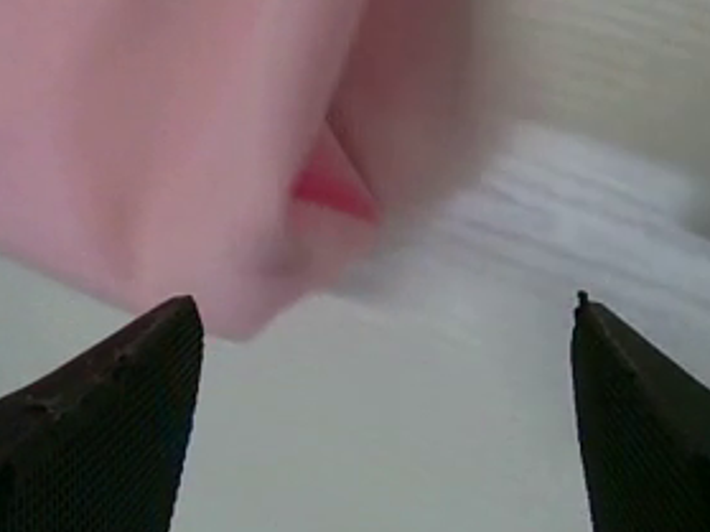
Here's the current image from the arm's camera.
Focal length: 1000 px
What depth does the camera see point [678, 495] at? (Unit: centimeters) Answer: about 8.8 cm
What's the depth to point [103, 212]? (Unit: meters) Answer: about 0.204 m
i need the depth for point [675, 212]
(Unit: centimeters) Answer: about 16.0 cm
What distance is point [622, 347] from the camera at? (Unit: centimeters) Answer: about 12.2 cm
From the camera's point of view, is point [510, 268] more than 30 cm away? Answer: no
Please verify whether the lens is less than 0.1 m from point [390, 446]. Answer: no
